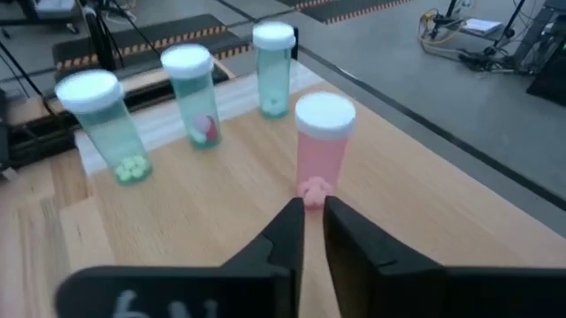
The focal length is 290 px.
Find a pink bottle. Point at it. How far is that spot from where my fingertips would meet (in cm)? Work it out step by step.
Where the fingertips would meet: at (314, 209), depth ≈ 10.9 cm
Pink bottle: at (325, 110), depth ≈ 12.6 cm
Ahead = object depth - fingertip depth = 12.6 - 10.9 = 1.7 cm
Right of the fingertips ≈ 0.6 cm
Down from the fingertips ≈ -4.0 cm
Straight-line distance = √(ahead² + right² + down²) = √(1.7² + 0.6² + (-4.0)²) = 4.4 cm
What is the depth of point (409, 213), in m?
0.159
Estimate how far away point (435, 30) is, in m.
2.559
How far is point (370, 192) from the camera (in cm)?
17.0
